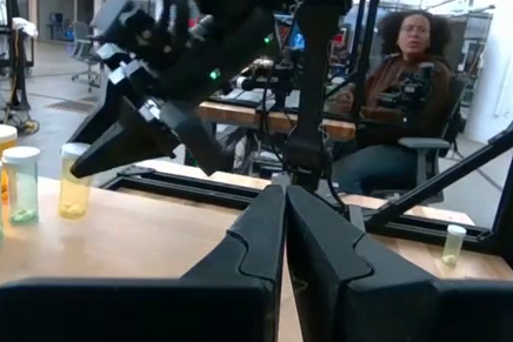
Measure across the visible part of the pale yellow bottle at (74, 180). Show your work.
Physical size: about 2.8 cm
Edge pixels: (60, 180), (92, 182)
Apparent size = sqrt((92 - 60)^2 + (182 - 180)^2) = 32 px
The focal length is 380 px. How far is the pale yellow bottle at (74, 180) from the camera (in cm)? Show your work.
Depth = focal length * physical size / apparent size = 380 * 2.8 / 32 = 33.2 cm
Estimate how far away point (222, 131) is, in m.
1.940
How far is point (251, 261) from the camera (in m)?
0.063
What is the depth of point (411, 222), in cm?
71.9
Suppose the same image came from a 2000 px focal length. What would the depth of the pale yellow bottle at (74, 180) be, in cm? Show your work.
Depth = focal length * physical size / apparent size = 2000 * 2.8 / 32 = 175.0 cm
